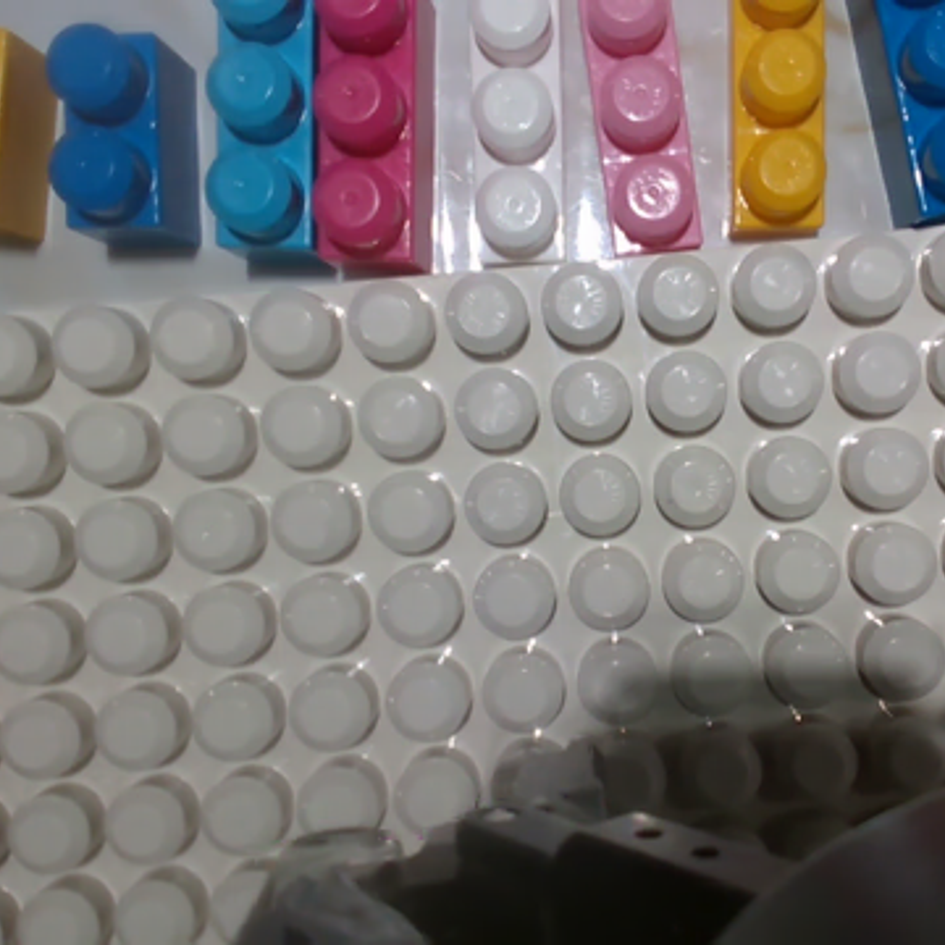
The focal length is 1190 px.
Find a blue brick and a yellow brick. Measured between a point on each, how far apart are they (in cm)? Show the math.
Blue brick: at (127, 153), depth ~ 37.7 cm
Yellow brick: at (780, 179), depth ~ 38.8 cm
Offset in the image plane ~ 20.8 cm
Depth offset = 38.8 - 37.7 = 1.1 cm
Distance = sqrt(offset in the image plane**2 + depth offset**2) = sqrt(20.8**2 + 1.1**2) = 20.8 cm
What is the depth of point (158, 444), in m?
0.395
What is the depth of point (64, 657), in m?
0.392
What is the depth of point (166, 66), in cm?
39.4
